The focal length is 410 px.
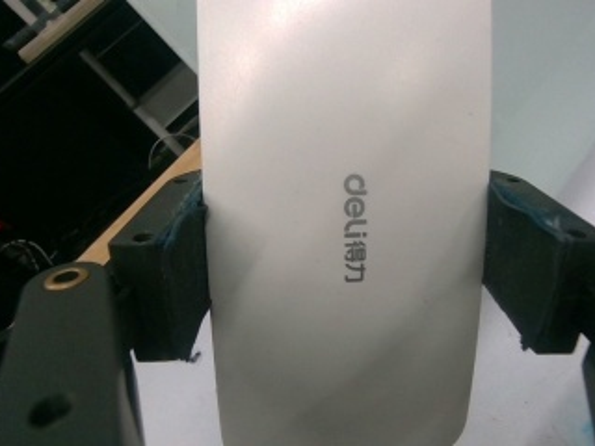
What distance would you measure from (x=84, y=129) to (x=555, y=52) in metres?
1.658

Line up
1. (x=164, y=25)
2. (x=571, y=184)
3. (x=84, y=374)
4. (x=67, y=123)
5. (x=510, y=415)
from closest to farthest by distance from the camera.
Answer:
(x=84, y=374) → (x=164, y=25) → (x=510, y=415) → (x=571, y=184) → (x=67, y=123)

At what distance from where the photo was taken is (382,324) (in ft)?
0.323

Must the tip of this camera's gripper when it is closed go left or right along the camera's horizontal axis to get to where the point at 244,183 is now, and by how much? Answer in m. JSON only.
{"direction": "left", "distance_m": 0.023}

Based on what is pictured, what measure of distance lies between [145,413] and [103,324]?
24.7cm

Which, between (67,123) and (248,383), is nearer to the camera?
(248,383)

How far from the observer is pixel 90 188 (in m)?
1.675

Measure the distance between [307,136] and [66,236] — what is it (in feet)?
6.222

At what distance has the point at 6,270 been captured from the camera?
1563 mm

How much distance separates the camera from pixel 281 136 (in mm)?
93

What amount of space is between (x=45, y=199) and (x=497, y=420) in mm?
1829

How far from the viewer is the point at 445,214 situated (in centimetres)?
9.4

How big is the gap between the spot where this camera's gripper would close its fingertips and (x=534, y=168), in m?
0.150

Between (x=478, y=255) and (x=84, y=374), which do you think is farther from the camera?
(x=478, y=255)

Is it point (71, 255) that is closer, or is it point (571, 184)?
point (571, 184)

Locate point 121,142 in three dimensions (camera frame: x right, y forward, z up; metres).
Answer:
(-0.686, 1.621, 0.317)

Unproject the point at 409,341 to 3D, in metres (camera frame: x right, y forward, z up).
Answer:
(0.028, 0.100, -0.030)

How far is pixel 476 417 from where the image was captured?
17.8 cm

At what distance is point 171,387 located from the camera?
0.275 metres

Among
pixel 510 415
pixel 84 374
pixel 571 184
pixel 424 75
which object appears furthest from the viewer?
pixel 571 184

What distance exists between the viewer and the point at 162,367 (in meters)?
0.289

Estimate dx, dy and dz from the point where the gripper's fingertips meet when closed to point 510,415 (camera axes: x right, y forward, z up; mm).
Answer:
(83, 64, -90)

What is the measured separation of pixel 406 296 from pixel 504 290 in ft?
0.073

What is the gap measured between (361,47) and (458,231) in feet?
0.159

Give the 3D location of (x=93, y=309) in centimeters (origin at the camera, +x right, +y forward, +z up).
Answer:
(-3.2, 6.6, -1.4)

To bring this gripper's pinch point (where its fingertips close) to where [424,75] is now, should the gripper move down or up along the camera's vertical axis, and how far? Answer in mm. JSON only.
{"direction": "up", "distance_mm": 29}

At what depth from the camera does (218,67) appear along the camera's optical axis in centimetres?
9.2
